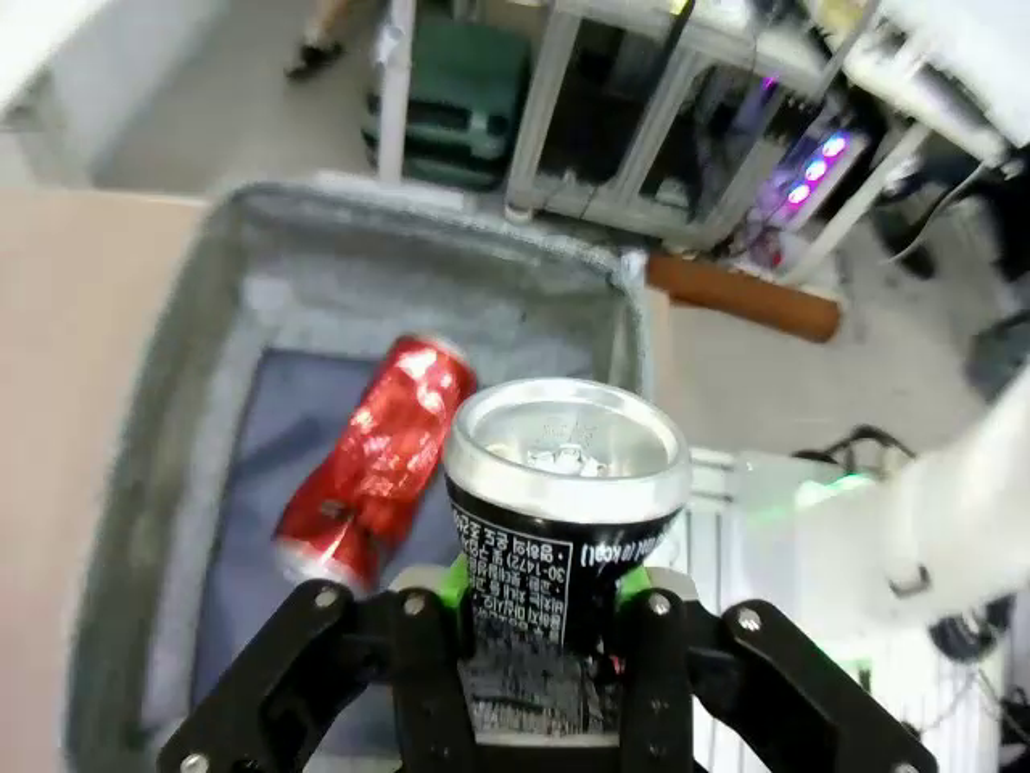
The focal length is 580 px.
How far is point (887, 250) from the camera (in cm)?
201.2
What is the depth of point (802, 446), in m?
1.488
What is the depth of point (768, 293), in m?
1.620
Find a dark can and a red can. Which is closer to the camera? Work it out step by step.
Dark can: at (564, 516), depth ≈ 9.3 cm
Red can: at (372, 467), depth ≈ 25.8 cm
Depths: 9.3 < 25.8
Closer: dark can
